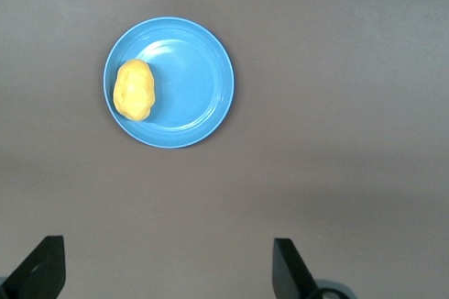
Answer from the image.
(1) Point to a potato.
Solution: x=134, y=89
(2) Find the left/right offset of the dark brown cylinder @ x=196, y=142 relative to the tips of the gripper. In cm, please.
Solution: I can't answer that: there isn't a dark brown cylinder in the photo.
